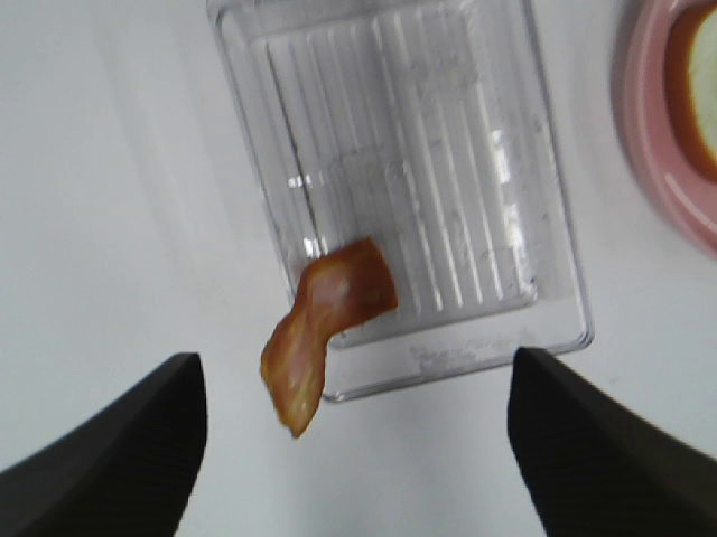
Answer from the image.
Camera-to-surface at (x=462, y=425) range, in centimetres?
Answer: 31.7 cm
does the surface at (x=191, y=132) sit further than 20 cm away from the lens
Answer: yes
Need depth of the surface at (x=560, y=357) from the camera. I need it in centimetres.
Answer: 31.4 cm
